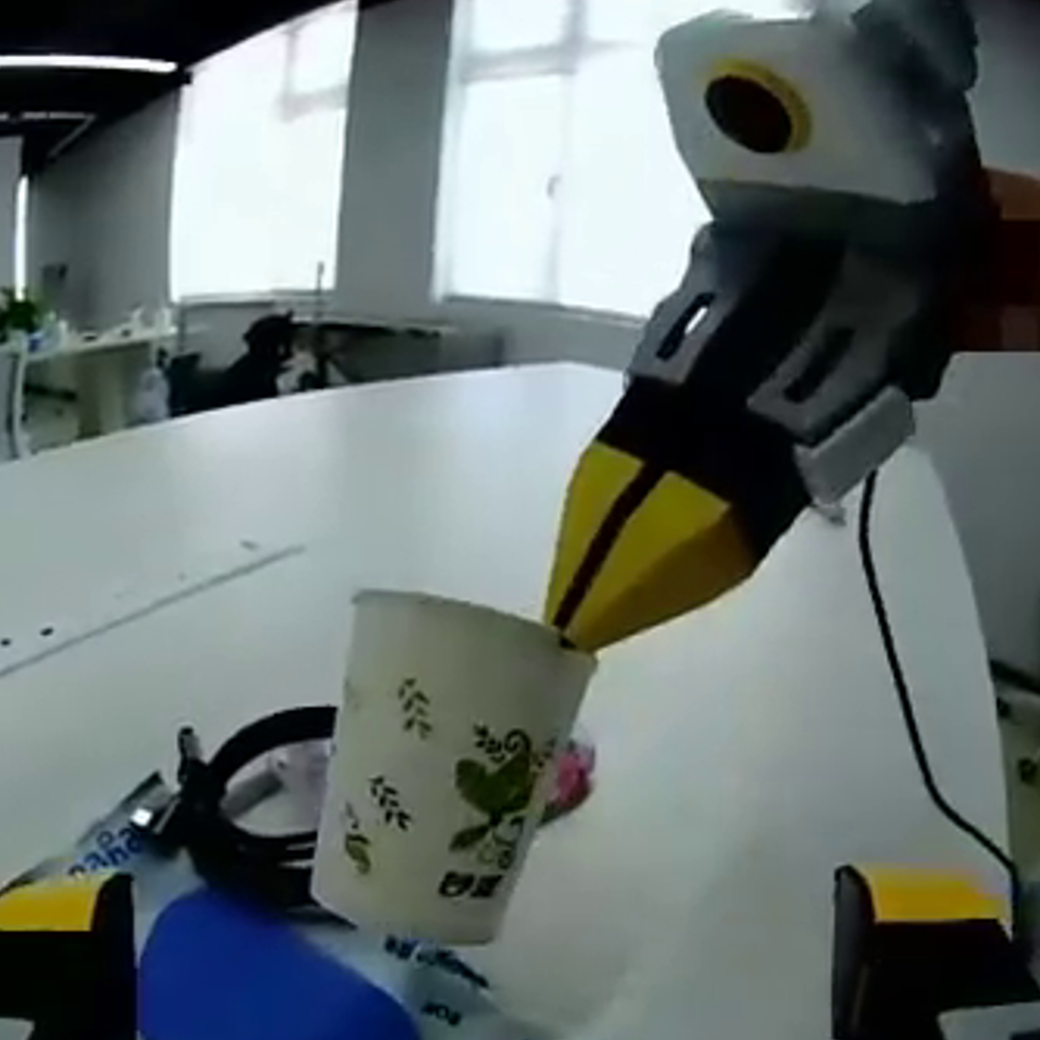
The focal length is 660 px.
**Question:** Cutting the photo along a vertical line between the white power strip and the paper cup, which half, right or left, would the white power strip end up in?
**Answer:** left

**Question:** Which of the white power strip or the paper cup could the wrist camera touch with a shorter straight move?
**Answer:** the paper cup

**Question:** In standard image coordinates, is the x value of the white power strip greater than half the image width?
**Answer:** no

